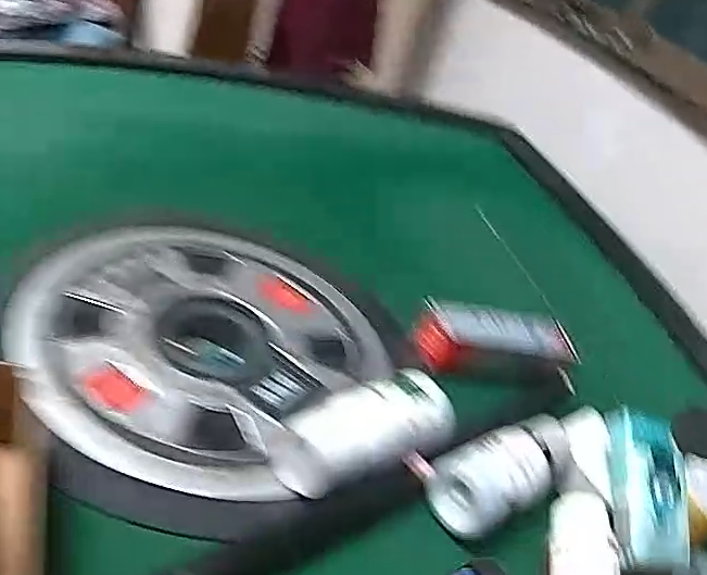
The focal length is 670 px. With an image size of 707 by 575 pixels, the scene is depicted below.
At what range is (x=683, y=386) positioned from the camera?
18.60 inches

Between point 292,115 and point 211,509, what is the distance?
45.0 cm

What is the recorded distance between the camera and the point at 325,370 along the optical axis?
337 millimetres

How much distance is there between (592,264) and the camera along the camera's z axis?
1.914ft

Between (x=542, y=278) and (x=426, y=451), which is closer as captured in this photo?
(x=426, y=451)

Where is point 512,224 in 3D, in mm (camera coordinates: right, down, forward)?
(142, -57, 582)

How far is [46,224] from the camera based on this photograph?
0.360m

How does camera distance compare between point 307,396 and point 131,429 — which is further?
point 307,396

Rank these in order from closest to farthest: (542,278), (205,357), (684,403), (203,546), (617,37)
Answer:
1. (203,546)
2. (205,357)
3. (684,403)
4. (542,278)
5. (617,37)

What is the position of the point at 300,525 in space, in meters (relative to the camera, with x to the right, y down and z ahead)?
(-0.018, 0.090, 0.242)

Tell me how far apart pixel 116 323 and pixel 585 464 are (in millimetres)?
245

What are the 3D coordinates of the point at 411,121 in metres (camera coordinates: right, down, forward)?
(0.068, -0.182, 0.720)

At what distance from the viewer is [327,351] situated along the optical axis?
0.350 m

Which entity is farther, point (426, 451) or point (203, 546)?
point (426, 451)

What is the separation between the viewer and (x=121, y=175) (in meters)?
0.432

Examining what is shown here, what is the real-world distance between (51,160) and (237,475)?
10.98 inches

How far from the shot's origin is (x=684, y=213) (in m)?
1.277

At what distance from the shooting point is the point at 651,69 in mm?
1372

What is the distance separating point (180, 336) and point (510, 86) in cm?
167.2

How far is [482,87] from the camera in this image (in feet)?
6.208

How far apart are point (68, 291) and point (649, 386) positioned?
15.40 inches

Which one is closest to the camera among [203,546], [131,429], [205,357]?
[203,546]

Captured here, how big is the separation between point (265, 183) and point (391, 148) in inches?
7.28
